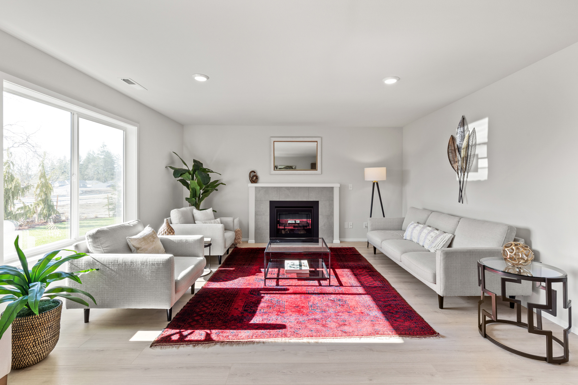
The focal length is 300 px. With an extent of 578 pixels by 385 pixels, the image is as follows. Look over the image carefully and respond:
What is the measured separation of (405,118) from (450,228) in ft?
7.46

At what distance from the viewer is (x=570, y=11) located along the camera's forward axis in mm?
1879

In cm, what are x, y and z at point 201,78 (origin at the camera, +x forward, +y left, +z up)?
(310, 92, 119)

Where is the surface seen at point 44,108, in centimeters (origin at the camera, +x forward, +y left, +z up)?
(271, 224, 77)

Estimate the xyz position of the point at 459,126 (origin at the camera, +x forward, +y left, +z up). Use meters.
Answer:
(3.87, -2.23, 0.86)

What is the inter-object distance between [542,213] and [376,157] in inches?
136

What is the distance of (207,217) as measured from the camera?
4.78 meters

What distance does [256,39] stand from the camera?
2246 millimetres

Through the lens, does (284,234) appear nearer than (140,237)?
No

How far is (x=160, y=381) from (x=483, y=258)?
254 cm

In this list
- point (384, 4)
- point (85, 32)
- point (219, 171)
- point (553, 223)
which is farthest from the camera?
point (219, 171)

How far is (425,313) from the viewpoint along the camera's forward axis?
2664mm

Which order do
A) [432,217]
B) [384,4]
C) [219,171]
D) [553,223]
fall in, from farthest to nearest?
[219,171] > [432,217] > [553,223] > [384,4]

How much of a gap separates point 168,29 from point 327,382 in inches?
100

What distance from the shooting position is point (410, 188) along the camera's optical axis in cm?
558

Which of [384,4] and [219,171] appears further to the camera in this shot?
[219,171]

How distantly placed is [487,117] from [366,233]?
320cm

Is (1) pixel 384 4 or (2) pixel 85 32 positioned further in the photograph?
(2) pixel 85 32

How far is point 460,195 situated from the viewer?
12.6ft

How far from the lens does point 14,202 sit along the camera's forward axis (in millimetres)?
2428

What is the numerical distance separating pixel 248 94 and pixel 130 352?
2.92m

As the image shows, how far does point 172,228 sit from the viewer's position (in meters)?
3.86

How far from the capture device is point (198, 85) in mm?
3348
